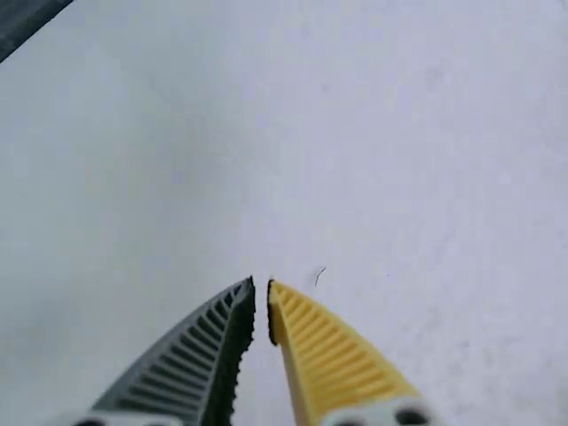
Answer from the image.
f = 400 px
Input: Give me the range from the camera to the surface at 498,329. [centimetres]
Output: 25.7 centimetres
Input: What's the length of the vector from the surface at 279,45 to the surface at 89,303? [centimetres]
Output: 23.3 centimetres
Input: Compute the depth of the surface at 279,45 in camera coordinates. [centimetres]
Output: 31.4 centimetres
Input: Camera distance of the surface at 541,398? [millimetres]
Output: 246 millimetres
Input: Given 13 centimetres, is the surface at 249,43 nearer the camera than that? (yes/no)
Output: no
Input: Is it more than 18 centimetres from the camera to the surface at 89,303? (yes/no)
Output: yes
